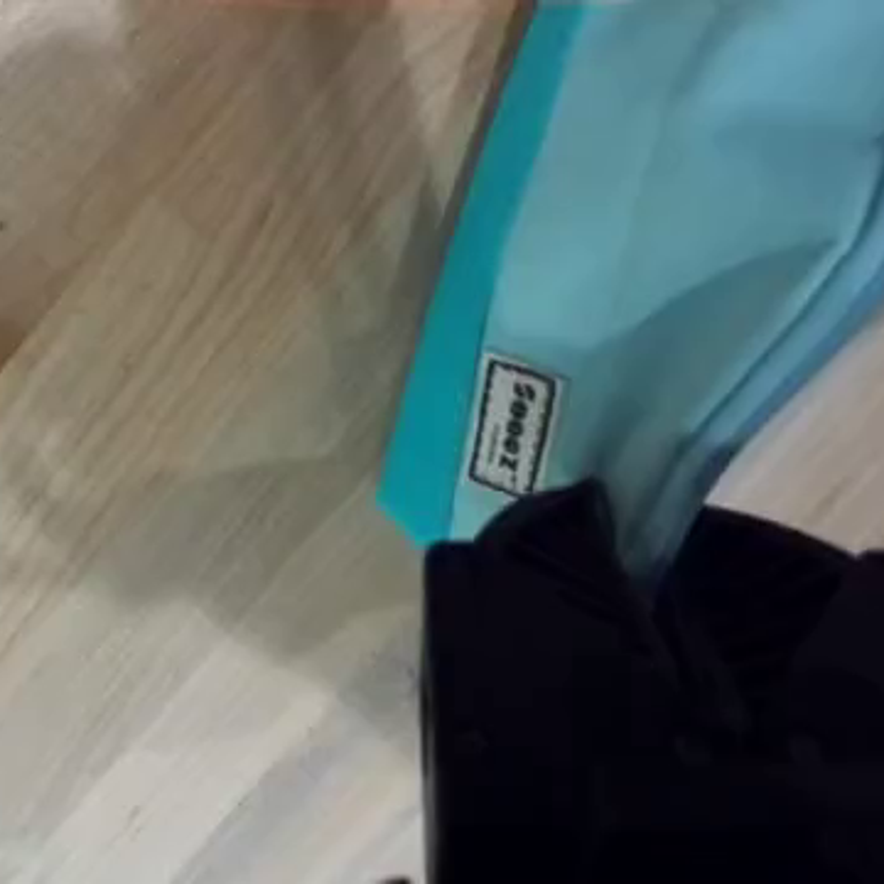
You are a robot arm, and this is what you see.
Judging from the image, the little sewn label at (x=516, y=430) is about 3 centimeters long.
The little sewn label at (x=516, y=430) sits 21 centimeters from the camera.
